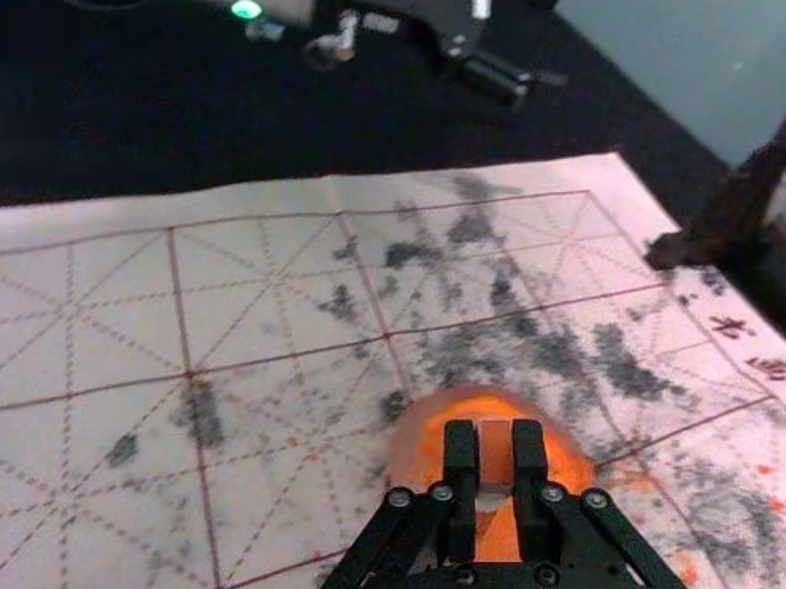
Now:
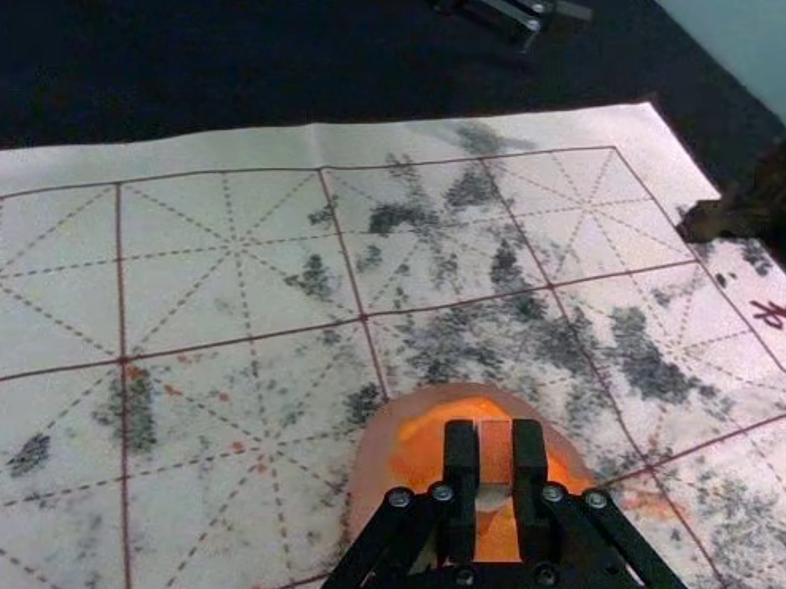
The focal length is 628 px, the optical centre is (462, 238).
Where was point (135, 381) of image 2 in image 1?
[201, 391]
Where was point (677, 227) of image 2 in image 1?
[645, 257]
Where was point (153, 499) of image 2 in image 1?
[227, 484]
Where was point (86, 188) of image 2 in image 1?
[143, 232]
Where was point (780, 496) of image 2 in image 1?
[741, 469]
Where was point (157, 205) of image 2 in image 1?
[205, 246]
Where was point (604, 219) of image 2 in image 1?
[583, 252]
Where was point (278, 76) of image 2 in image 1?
[296, 136]
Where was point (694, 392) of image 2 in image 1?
[666, 392]
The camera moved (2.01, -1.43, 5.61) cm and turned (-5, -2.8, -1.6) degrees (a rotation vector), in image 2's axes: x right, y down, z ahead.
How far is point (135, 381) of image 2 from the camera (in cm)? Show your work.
Match in image 1: (201, 391)
Lens distortion: small
With the camera's turn undone = (201, 391) rotated by (5, 2.8, 1.6) degrees = (237, 325)
Disparity in x = 237 - 135 = 102 px
Pixels from centre = 237 - 462 = -225 px
Depth = (focal length × move right - pixels from centre × move ahead) / disparity = (628 × 2.01 - (-225) × 5.61) / 102 = (1262.28 - (-1262.25)) / 102 = 2524.53 / 102 = 24.8 cm
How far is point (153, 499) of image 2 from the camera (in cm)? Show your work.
Match in image 1: (227, 484)
Lens distortion: small
With the camera's turn undone = (227, 484) rotated by (5, 2.8, 1.6) degrees = (262, 413)
Disparity in x = 262 - 153 = 109 px
Pixels from centre = 262 - 462 = -200 px
Depth = (focal length × move right - pixels from centre × move ahead) / disparity = (628 × 2.01 - (-200) × 5.61) / 109 = (1262.28 - (-1122)) / 109 = 2384.28 / 109 = 21.9 cm
